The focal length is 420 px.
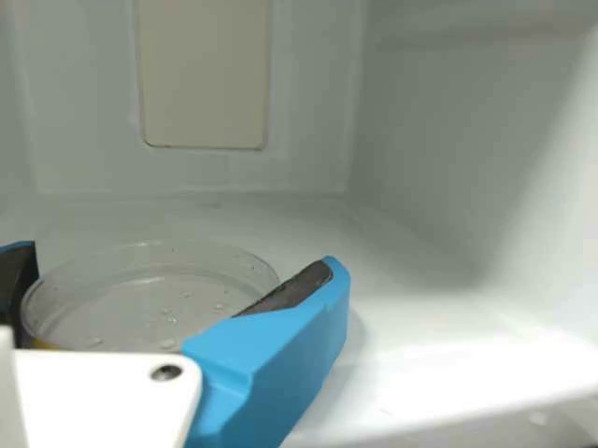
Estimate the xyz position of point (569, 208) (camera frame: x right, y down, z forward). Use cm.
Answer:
(11.4, -0.6, 17.8)

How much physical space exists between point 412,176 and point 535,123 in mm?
101

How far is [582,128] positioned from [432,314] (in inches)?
3.81

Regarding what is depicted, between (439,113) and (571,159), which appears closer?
(571,159)

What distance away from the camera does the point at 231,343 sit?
7.5 cm

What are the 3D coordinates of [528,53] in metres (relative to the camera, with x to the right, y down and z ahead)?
(0.106, -0.078, 0.195)

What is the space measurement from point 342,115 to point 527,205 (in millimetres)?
187

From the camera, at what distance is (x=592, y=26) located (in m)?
0.164

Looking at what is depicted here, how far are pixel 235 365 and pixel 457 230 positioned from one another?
0.203 metres

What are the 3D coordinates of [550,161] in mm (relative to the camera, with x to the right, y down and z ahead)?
(111, -27, 186)

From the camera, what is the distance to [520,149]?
0.201 meters

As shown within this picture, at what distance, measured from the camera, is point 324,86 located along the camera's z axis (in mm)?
343

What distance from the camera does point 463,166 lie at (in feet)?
0.788

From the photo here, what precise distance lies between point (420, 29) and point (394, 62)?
0.033 m

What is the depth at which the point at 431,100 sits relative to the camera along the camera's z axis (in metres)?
0.266

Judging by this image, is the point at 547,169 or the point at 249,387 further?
the point at 547,169

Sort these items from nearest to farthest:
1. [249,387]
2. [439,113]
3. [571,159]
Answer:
[249,387] < [571,159] < [439,113]

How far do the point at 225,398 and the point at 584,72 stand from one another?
18.5 centimetres

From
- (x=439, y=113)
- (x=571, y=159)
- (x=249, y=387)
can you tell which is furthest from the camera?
(x=439, y=113)

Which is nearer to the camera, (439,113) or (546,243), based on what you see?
(546,243)

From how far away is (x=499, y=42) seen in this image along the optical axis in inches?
8.32

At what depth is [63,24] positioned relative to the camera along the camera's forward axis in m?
0.278

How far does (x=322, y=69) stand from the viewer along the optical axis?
33.9 cm
